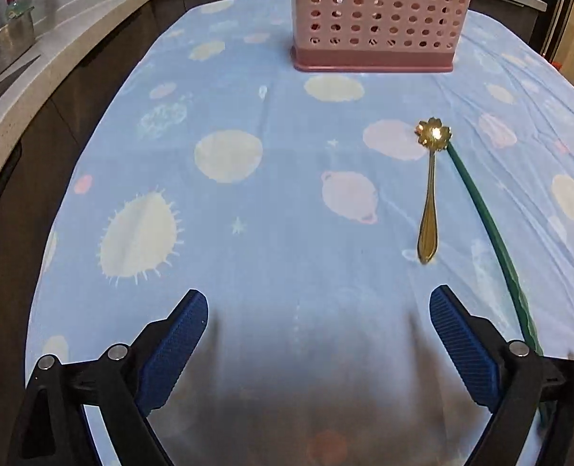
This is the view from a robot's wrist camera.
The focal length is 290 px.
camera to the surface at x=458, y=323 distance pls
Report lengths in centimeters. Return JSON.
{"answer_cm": 8.5}
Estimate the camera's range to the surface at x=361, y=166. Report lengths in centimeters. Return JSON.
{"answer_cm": 18.8}
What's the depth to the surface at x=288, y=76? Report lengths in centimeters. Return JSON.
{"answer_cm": 25.1}
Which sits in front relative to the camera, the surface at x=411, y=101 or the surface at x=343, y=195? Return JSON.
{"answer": "surface at x=343, y=195"}
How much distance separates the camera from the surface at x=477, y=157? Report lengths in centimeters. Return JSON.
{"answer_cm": 18.6}
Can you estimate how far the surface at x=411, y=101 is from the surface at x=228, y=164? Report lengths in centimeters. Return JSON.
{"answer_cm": 16.8}
